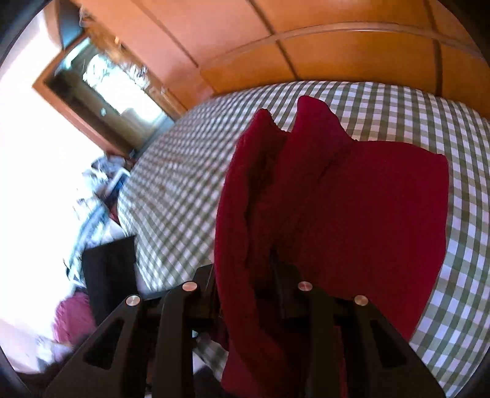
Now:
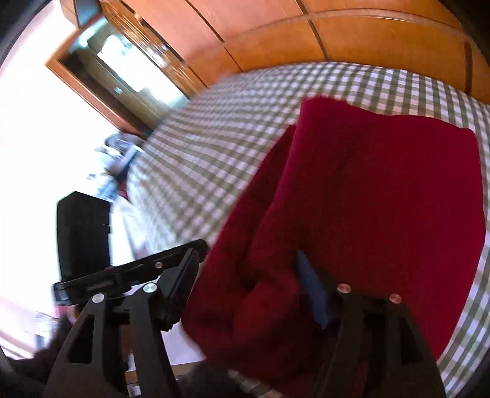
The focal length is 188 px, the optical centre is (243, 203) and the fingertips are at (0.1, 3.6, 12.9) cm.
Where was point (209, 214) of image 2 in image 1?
[190, 241]
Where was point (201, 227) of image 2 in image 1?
[183, 252]
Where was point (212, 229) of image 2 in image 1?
[191, 254]
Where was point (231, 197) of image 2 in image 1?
[207, 224]
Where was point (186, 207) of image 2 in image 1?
[169, 234]
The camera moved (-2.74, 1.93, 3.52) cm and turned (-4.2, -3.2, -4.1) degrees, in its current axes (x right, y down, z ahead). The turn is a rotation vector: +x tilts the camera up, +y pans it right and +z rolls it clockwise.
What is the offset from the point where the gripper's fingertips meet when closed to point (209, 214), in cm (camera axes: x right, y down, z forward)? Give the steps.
In image 1: (190, 241)
Lens distortion: too large to triangulate
Depth ~ 28.3 cm
Right of the camera ~ -5.2 cm
Down from the camera ~ 1.8 cm
From the fingertips = (right, down, depth) - fingertips = (-5.2, 1.8, 28.3) - (0.1, 3.6, 12.9) = (-5.3, -1.8, 15.4) cm
Between the fingers? no
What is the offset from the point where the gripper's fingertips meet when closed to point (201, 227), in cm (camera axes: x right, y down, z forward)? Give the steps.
In image 1: (183, 252)
Lens distortion: small
With the camera's turn undone = (183, 252) rotated by (4.2, 3.2, 4.1) degrees = (192, 233)
Shift in x = 192 - 201 = -9 px, too small to triangulate
Depth ~ 27.8 cm
Right of the camera ~ -6.4 cm
Down from the camera ~ 3.7 cm
From the fingertips = (right, down, depth) - fingertips = (-6.4, 3.7, 27.8) - (0.1, 3.6, 12.9) = (-6.5, 0.1, 14.9) cm
Between the fingers? no
